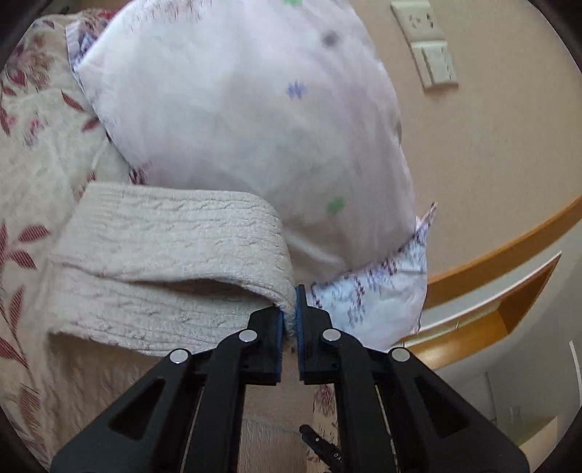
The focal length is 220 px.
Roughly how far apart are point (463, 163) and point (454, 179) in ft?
0.138

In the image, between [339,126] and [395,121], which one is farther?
[395,121]

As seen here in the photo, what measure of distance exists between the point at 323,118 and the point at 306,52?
0.070 metres

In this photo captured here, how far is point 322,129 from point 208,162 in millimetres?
112

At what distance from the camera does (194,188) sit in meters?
0.212

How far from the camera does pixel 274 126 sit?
7.27 inches

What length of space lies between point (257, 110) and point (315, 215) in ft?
0.435

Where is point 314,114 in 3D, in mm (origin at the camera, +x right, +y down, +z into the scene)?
(22, -114, 185)

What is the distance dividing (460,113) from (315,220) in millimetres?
368

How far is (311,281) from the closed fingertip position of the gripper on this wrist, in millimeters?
266

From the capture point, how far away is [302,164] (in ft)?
0.691

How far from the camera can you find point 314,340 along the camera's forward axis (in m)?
0.077

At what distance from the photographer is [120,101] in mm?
146

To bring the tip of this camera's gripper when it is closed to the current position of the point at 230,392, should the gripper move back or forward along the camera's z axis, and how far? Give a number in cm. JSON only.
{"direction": "back", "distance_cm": 8.1}

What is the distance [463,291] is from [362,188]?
2.205 ft

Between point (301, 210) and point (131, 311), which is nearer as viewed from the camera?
point (131, 311)

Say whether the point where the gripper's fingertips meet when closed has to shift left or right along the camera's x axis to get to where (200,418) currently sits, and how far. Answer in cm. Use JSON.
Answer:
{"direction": "left", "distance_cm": 2.3}

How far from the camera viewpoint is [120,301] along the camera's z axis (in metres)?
0.093

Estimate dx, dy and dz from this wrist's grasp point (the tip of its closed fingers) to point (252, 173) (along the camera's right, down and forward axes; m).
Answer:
(-0.036, -0.096, 0.078)

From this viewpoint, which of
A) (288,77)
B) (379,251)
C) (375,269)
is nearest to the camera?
(288,77)

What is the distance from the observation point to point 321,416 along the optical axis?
1.539ft

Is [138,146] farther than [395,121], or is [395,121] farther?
[395,121]

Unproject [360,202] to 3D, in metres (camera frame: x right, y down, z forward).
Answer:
(0.086, -0.043, 0.263)

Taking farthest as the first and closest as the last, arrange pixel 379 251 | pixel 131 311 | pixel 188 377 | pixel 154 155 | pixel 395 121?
pixel 379 251 > pixel 395 121 > pixel 154 155 > pixel 131 311 > pixel 188 377

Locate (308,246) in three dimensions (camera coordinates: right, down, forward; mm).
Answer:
(24, 12, 295)

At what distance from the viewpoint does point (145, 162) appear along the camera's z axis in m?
0.194

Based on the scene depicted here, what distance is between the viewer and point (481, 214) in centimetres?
41.2
